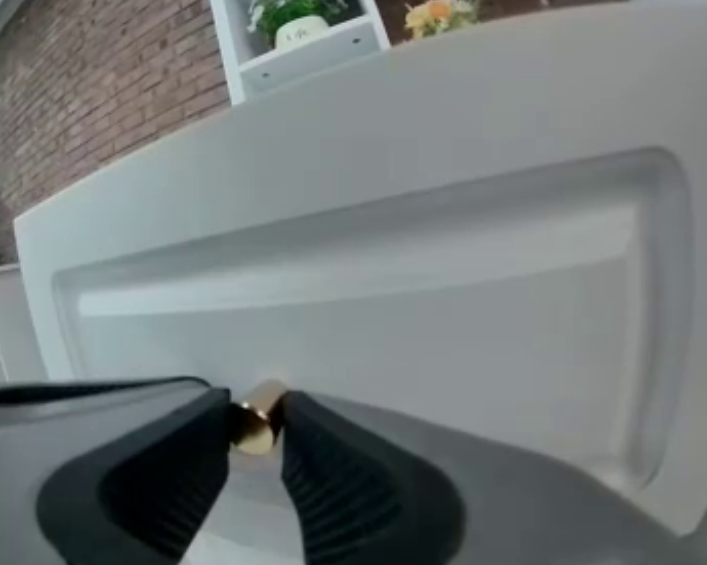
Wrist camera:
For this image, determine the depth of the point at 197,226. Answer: about 9.6 centimetres
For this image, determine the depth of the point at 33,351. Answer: about 48.2 centimetres
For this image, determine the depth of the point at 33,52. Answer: about 77.7 centimetres
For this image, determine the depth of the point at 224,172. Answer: about 9.2 centimetres
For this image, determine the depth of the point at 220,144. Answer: about 9.0 centimetres
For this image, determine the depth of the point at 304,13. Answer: about 46.3 centimetres
